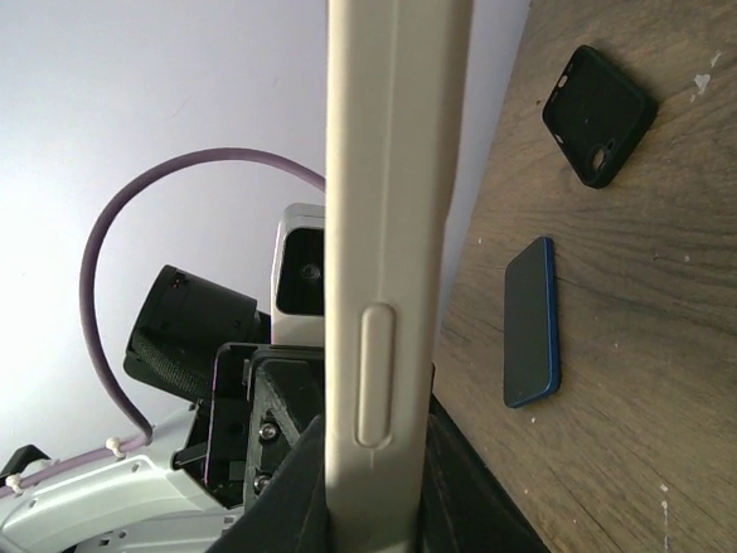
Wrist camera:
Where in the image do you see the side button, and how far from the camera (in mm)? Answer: x=376, y=382, 58 mm
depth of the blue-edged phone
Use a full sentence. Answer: The depth of the blue-edged phone is 423 mm.
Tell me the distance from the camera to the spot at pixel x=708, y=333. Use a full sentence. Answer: In this image, the depth of the spot at pixel x=708, y=333 is roughly 260 mm.
